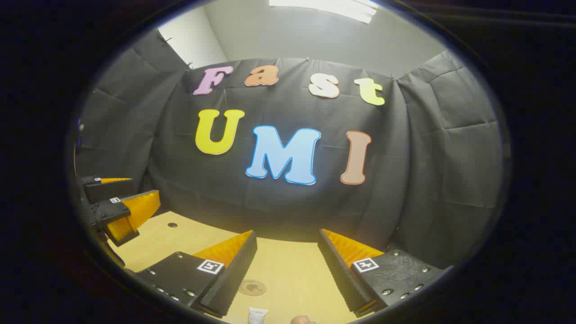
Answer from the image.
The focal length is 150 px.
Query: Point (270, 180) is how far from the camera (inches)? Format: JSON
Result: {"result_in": 25.3}
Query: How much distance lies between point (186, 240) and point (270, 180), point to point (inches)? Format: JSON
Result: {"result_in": 21.6}
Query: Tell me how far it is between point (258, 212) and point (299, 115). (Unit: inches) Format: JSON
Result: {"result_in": 22.1}
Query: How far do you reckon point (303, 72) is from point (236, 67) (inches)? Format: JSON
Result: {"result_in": 17.3}
